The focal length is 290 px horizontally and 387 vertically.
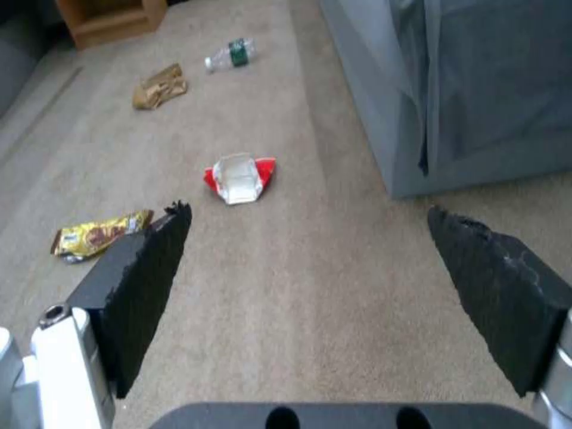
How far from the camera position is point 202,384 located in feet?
1.37

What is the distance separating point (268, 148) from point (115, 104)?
0.65 m

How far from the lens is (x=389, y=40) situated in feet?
1.30

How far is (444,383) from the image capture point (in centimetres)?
36.9

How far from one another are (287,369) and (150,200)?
455 millimetres

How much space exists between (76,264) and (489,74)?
0.75 m

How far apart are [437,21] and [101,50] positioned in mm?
1562

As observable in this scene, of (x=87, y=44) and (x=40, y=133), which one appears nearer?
(x=40, y=133)

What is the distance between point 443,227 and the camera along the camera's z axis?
0.11 meters

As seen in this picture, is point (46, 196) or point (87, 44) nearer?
point (46, 196)

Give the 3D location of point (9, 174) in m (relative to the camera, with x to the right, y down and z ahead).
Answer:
(-0.813, -0.094, 0.851)

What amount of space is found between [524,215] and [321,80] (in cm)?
56.9

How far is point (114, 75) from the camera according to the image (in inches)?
46.05

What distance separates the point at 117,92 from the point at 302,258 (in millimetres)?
947

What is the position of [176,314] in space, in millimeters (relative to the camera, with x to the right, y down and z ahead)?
(-186, 123, 490)

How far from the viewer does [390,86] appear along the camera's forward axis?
1.484 feet

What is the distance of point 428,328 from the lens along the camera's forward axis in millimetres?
411

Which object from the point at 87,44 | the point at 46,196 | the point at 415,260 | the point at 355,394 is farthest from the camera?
the point at 87,44

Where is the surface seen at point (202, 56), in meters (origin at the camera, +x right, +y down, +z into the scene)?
(-0.332, -0.471, 1.133)

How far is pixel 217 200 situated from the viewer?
0.64 meters

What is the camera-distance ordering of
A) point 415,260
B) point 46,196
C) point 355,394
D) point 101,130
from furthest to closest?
point 101,130 → point 46,196 → point 415,260 → point 355,394

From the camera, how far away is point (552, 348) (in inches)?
2.91

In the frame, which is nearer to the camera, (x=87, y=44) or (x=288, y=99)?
(x=288, y=99)
